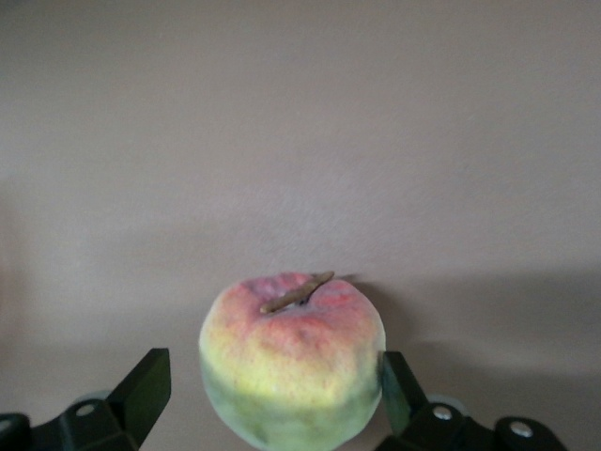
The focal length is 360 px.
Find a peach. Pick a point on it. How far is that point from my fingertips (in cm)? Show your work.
Where the fingertips would meet: pixel (278, 359), depth ≈ 16.4 cm
Peach: pixel (291, 362), depth ≈ 13.2 cm
Ahead = object depth − fingertip depth = 13.2 − 16.4 = -3.2 cm
Right of the fingertips ≈ 0.7 cm
Down from the fingertips ≈ -1.0 cm
Total distance = √(ahead² + right² + down²) = √((-3.2)² + 0.7² + (-1.0)²) = 3.4 cm
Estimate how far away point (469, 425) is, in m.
0.103
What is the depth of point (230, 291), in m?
0.167
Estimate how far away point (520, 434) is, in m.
0.093
